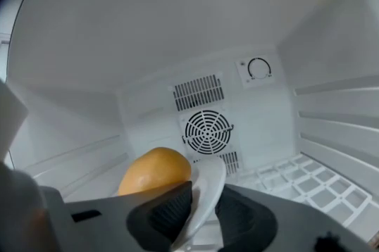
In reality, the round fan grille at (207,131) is 8.2 cm wide.
